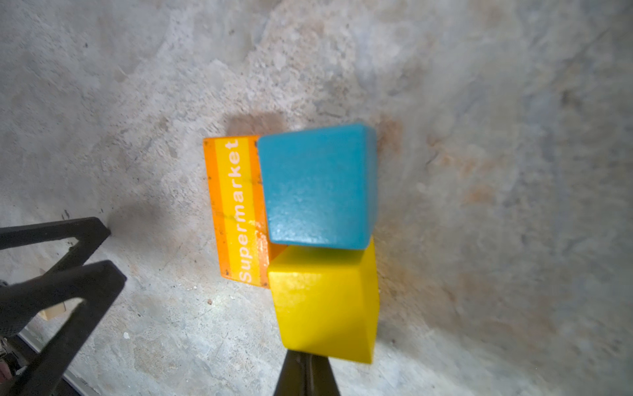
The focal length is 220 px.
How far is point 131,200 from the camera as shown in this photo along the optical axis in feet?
0.452

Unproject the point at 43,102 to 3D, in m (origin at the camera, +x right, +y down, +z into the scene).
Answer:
(-0.172, -0.069, 0.146)

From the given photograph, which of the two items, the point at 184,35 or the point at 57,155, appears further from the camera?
the point at 57,155

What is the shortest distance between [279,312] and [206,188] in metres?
0.071

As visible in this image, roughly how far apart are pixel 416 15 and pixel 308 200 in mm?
60

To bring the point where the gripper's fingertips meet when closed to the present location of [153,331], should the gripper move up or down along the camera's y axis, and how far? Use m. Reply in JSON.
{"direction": "down", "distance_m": 0.033}

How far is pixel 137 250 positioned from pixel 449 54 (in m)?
0.186

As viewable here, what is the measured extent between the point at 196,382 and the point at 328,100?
0.197 m

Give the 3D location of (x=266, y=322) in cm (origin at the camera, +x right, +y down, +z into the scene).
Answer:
(-2.1, 5.5, 12.0)

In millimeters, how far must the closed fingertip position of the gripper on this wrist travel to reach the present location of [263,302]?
32

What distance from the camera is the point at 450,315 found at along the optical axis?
0.270ft

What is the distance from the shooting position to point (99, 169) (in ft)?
0.466

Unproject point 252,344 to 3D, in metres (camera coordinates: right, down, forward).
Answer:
(-0.030, 0.071, 0.129)

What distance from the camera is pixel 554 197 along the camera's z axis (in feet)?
0.207

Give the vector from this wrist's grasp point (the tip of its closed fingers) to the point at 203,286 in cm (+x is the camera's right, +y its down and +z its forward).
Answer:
(-5.9, -1.0, 3.8)

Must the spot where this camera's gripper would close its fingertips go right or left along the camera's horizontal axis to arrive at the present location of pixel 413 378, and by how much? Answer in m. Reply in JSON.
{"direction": "right", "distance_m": 0.048}

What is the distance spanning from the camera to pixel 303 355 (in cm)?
7.5

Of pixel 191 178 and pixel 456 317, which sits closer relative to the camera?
pixel 456 317

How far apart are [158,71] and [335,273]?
11.8 centimetres

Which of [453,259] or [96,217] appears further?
[96,217]

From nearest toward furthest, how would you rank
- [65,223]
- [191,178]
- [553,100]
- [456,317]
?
1. [553,100]
2. [456,317]
3. [191,178]
4. [65,223]

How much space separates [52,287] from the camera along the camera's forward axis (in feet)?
0.289

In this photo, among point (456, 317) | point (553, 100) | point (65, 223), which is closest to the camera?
point (553, 100)

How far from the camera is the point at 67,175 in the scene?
15.8 cm

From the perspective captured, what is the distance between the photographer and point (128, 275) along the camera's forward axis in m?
0.162

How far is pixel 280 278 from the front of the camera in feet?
0.229

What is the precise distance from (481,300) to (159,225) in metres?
0.160
